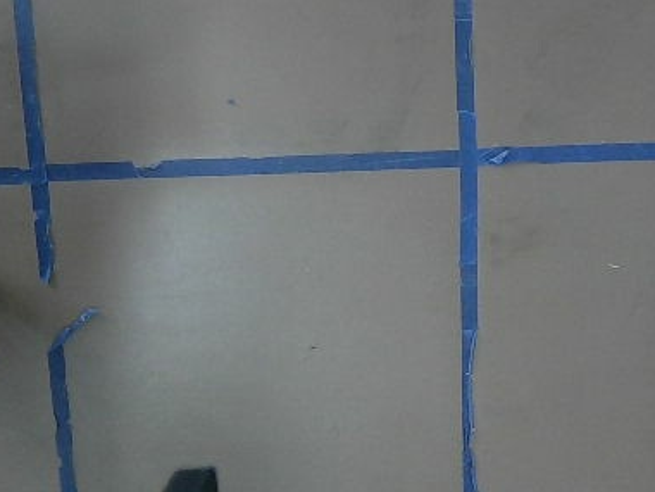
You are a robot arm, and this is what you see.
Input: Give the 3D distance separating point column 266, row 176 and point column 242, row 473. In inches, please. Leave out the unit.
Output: 7.1
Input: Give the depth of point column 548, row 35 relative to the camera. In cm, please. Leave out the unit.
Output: 42.7
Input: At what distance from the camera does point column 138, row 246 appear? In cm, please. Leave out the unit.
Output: 47.3
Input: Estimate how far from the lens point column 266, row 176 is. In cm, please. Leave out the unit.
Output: 45.8
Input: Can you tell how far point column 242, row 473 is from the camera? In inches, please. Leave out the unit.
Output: 19.6
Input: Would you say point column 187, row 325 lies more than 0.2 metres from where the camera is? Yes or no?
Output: yes
